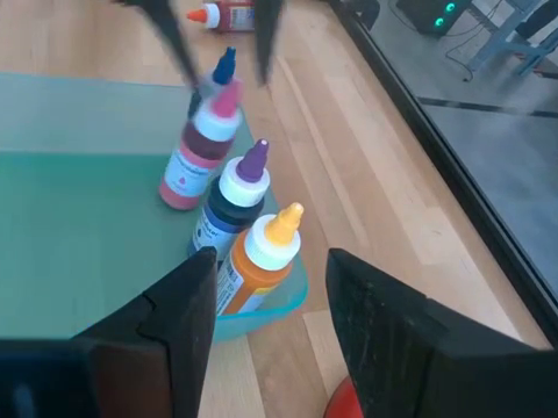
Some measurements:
If a printer prints this photo starting from its top edge, which of the yellow-orange bottle @ (257, 262) or the pink bottle @ (214, 123) gets printed first?
Answer:
The pink bottle
When a scanner sweeps this picture from top to bottom, does it reach the pink bottle @ (214, 123) later than the yellow-orange bottle @ (257, 262)?
Answer:
No
